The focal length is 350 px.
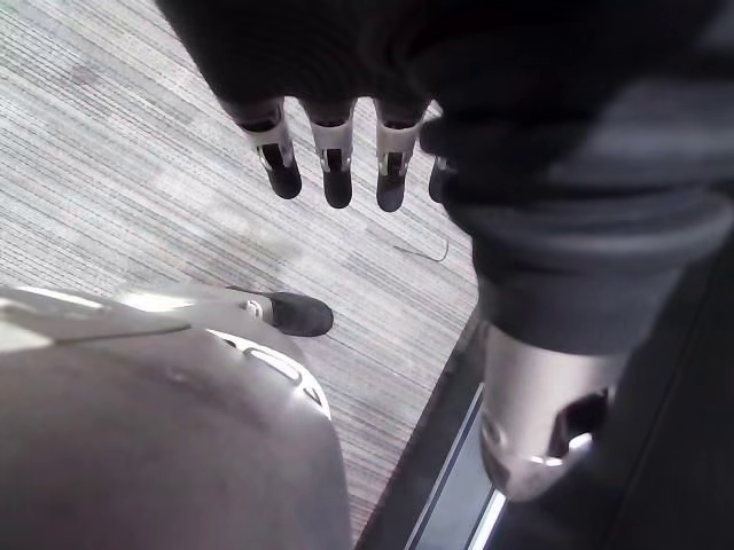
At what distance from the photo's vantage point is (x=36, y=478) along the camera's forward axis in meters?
0.064

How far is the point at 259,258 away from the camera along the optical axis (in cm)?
56.3

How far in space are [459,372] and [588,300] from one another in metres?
0.585

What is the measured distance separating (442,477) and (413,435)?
5.38 inches

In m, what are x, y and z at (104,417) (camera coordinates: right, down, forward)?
(-0.065, 0.032, 0.082)

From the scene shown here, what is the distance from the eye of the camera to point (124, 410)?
0.088m

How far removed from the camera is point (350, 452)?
583 mm

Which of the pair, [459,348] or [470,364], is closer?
[470,364]

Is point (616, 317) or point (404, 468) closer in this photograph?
point (616, 317)

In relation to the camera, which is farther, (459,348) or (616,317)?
(459,348)

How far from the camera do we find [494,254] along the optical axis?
68mm

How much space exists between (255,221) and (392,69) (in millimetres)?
535

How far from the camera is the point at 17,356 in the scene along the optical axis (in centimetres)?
8.2

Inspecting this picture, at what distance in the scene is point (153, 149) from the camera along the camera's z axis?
20.85 inches

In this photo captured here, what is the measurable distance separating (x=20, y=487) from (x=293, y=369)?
0.428ft

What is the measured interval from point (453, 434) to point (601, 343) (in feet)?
1.580

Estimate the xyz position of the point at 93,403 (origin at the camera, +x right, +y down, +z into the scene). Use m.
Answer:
(-0.069, 0.029, 0.084)

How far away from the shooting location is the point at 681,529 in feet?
1.505

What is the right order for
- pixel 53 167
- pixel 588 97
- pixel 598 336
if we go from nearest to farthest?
pixel 588 97 < pixel 598 336 < pixel 53 167

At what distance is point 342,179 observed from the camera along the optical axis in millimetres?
175

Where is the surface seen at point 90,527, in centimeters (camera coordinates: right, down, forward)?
(-5.4, 4.6, 6.4)

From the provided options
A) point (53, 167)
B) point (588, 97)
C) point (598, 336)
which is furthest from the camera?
point (53, 167)

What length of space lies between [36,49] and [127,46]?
12.4 cm
